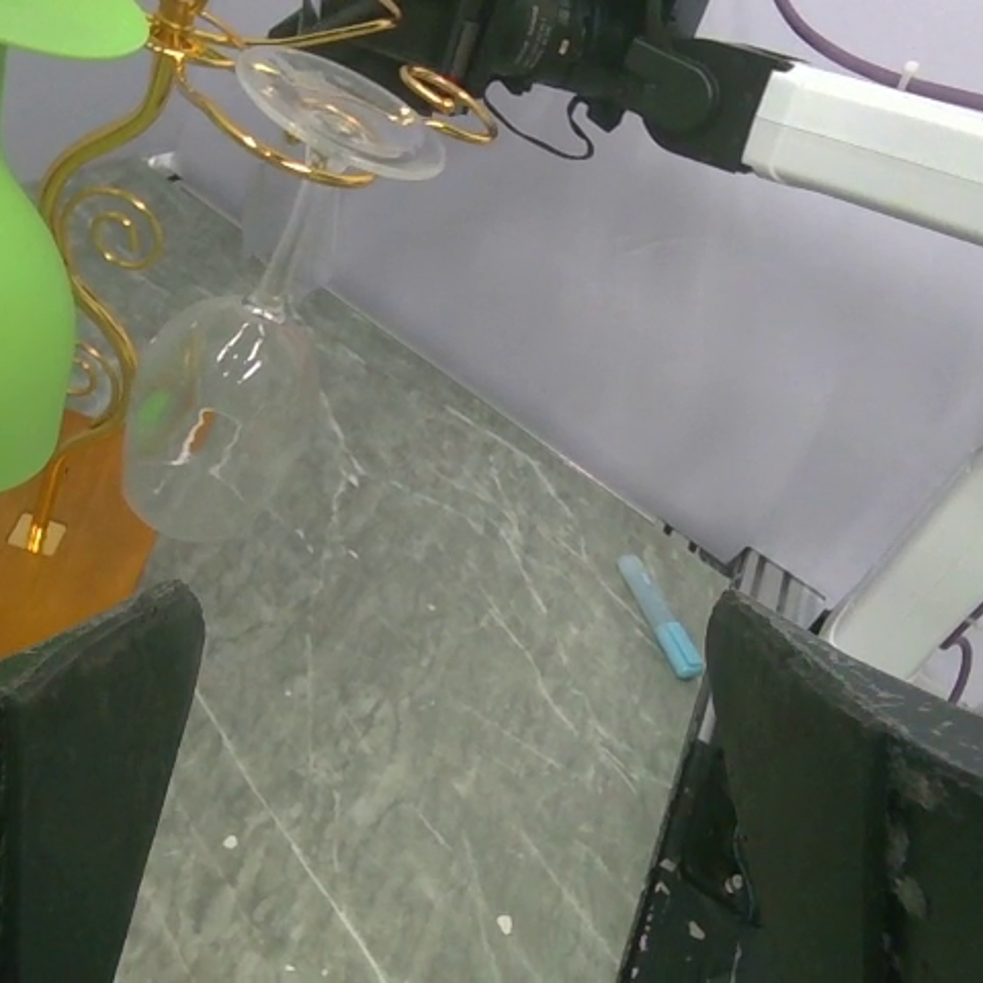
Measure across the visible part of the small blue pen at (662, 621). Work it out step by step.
True span ~ 12.0 cm
Opposite edges: (625, 555), (694, 676)
Span in pixels = sqrt((694 - 625)**2 + (676 - 555)**2) = 139 px
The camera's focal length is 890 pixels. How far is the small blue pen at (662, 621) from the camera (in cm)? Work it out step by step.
Distance = focal length * true span / span in pixels = 890 * 12.0 / 139 = 76.8 cm
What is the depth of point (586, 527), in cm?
77.7
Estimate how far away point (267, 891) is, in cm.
44.5
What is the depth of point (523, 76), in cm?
47.2
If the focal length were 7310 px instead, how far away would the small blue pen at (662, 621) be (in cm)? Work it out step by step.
Distance = focal length * true span / span in pixels = 7310 * 12.0 / 139 = 631.1 cm
